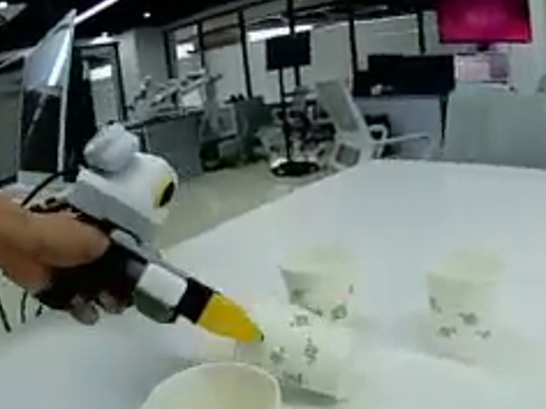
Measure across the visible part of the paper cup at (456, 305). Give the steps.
Real size ≈ 5.8 cm
Endpoints: (429, 305), (496, 305)
Apparent size = 496 − 429 = 67 px
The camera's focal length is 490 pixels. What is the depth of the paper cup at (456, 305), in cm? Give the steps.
Depth = focal length × real size / apparent size = 490 × 5.8 / 67 = 42.4 cm
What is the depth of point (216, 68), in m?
5.688
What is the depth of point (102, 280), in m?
0.332
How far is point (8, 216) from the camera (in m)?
0.300
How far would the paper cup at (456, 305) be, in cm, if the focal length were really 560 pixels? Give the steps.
Depth = focal length × real size / apparent size = 560 × 5.8 / 67 = 48.5 cm
